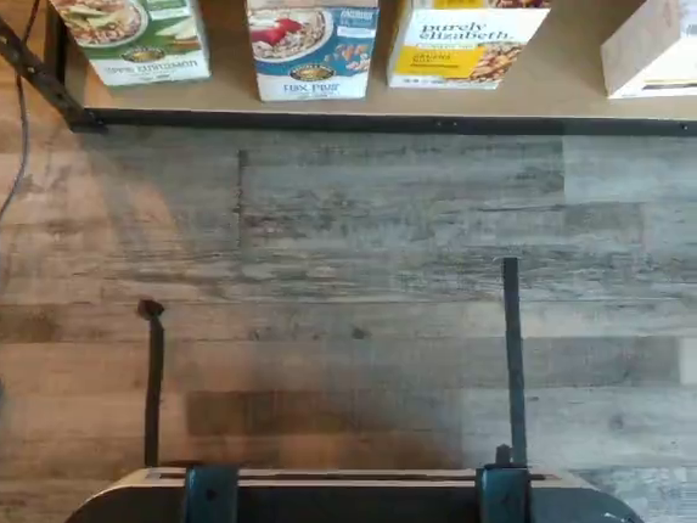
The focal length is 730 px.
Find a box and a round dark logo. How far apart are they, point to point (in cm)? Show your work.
Box: pixel (451, 43), depth ≈ 75.0 cm
Round dark logo: pixel (305, 72), depth ≈ 80.1 cm
Gap across the image ≈ 15.0 cm
Depth gap = 80.1 − 75.0 = 5.1 cm
Straight-line distance = √(gap across the image² + depth gap²) = √(15.0² + 5.1²) = 15.8 cm
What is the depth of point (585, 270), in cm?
94.4
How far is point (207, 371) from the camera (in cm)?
93.8
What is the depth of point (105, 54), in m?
0.79
